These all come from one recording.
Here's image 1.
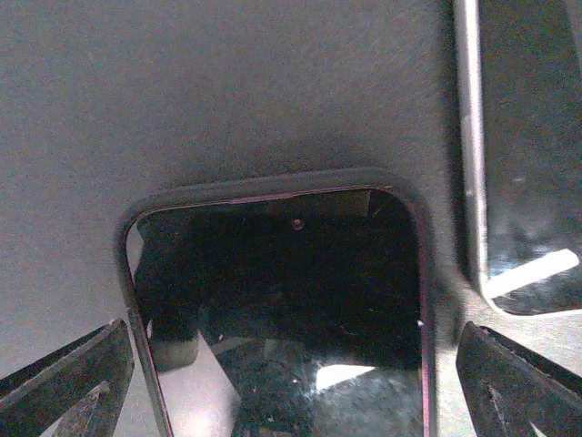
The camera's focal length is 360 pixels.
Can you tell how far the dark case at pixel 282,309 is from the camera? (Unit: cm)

8.7 centimeters

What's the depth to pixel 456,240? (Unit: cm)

8.9 centimeters

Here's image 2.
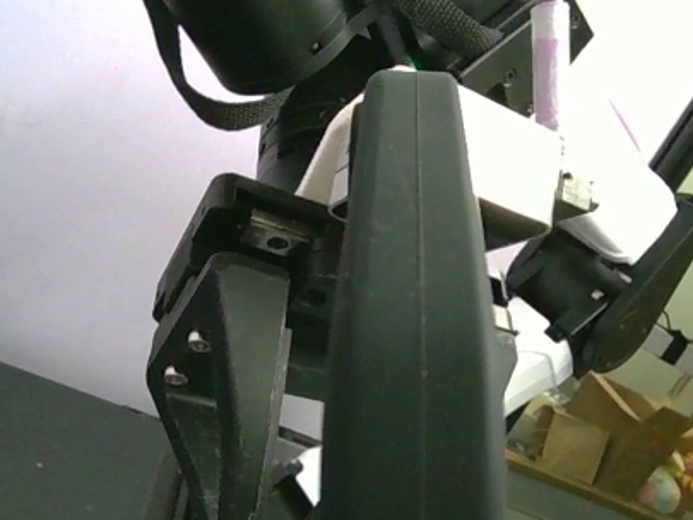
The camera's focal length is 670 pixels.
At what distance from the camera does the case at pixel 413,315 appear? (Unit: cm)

5.9 centimeters

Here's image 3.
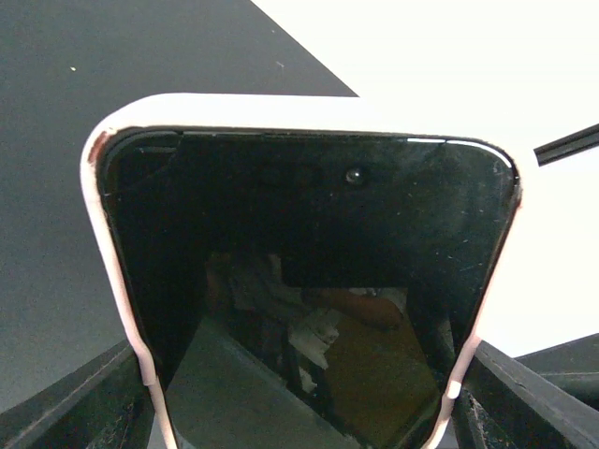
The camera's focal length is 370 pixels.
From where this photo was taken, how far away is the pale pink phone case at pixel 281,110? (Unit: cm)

6.8 centimeters

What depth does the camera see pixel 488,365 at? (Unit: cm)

8.2 centimeters

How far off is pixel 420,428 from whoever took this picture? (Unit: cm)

9.9 centimeters

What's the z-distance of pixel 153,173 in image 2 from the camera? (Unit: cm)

65.9 centimeters

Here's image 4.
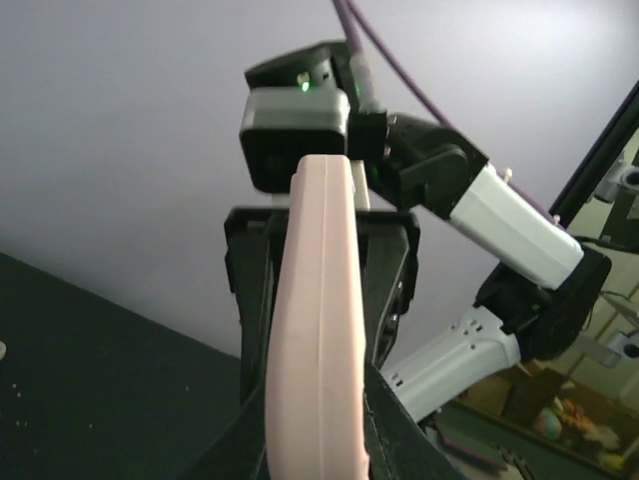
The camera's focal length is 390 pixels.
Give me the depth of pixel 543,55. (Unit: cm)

59.8 centimeters

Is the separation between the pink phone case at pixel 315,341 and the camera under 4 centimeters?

nope

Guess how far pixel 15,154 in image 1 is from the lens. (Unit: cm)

8.9 centimeters

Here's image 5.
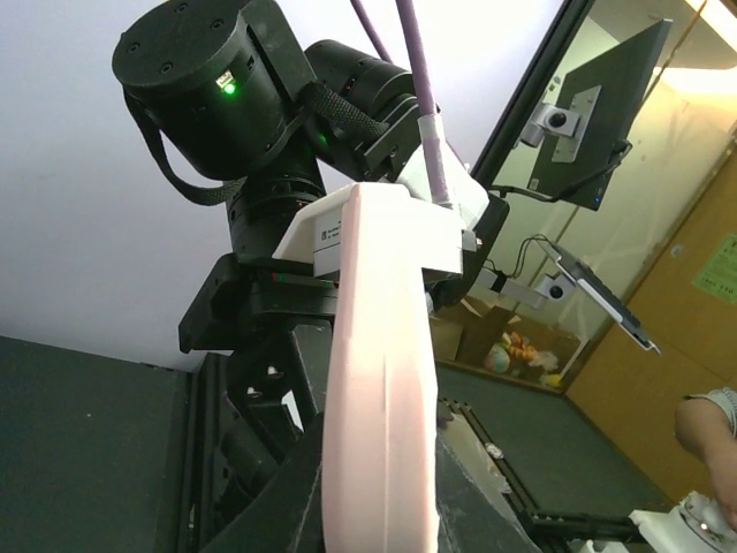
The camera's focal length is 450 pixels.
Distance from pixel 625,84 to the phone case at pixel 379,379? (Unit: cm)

65.9 centimeters

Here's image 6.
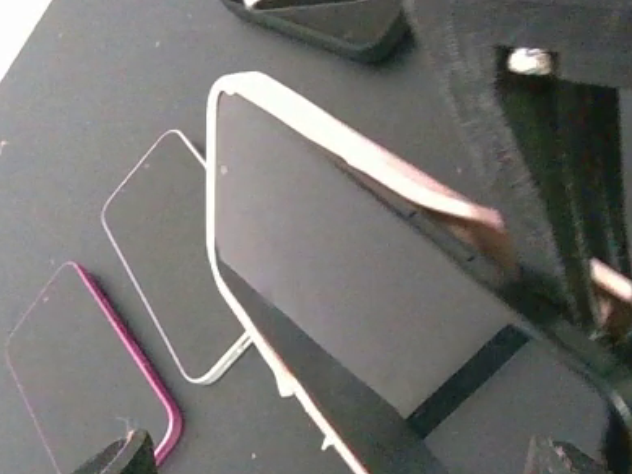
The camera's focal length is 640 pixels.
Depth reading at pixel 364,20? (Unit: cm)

32.4 centimeters

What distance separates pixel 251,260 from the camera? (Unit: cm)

19.2 centimeters

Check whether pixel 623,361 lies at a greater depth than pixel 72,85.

nope

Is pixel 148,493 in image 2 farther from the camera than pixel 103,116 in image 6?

yep

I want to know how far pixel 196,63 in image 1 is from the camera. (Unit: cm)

8.1 centimeters

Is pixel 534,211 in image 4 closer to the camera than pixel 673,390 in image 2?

yep

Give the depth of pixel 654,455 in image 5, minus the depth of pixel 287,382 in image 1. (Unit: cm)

296.8 centimeters

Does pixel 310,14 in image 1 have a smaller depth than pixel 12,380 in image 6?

yep

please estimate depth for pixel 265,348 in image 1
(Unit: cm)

9.0 centimeters

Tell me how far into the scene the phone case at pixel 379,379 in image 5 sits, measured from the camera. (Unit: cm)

6.8 centimeters

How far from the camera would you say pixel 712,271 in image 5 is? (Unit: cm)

308.4 centimeters

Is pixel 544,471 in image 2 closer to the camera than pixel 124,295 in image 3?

nope

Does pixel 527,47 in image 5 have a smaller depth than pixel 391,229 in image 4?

nope

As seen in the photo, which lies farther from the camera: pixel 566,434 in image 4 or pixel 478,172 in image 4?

pixel 566,434 in image 4

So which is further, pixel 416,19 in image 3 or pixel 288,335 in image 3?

pixel 416,19 in image 3

